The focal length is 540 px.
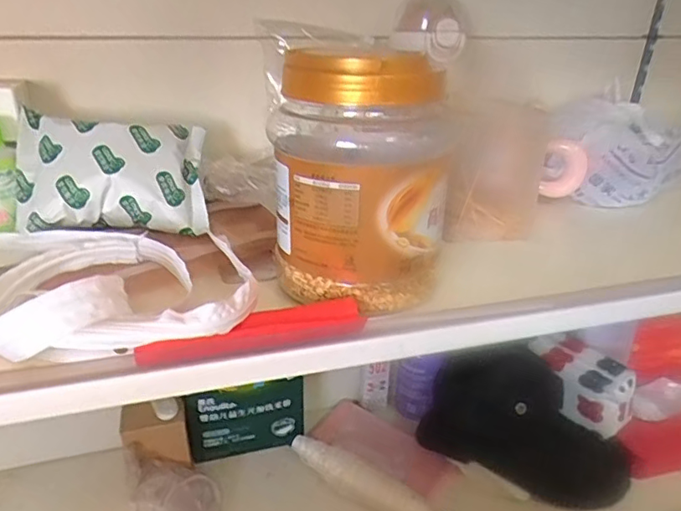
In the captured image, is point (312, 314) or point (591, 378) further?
point (591, 378)

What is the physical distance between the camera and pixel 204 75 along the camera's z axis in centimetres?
53.9

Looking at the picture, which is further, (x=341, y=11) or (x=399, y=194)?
(x=341, y=11)

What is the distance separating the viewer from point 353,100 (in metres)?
0.33

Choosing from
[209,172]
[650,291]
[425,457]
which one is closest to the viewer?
[650,291]

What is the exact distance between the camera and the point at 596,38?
26.17 inches

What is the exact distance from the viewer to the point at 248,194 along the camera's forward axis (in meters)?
0.50

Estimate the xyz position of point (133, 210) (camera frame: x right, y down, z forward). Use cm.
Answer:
(-17.1, -3.7, 44.5)

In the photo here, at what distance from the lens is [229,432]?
26.31 inches

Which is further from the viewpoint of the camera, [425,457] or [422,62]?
[425,457]

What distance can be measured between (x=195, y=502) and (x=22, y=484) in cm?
24.1

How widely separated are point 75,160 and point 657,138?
560mm

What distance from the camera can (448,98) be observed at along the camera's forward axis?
53.9 centimetres

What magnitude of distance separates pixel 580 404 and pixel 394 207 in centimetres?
44.7

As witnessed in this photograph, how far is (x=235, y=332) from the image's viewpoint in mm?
322

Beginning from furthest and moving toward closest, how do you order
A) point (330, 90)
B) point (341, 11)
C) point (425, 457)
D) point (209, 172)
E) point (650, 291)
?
1. point (425, 457)
2. point (341, 11)
3. point (209, 172)
4. point (650, 291)
5. point (330, 90)

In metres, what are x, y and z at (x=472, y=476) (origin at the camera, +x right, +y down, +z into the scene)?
(0.156, 0.260, 0.633)

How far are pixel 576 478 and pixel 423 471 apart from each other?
19.4 cm

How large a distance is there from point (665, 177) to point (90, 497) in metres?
0.75

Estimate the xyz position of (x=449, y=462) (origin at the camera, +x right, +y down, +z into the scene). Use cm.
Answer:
(13.5, 25.7, 66.7)

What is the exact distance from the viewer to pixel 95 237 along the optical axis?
40.8 centimetres

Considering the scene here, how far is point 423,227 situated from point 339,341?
0.10 metres

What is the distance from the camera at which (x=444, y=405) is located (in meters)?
0.70
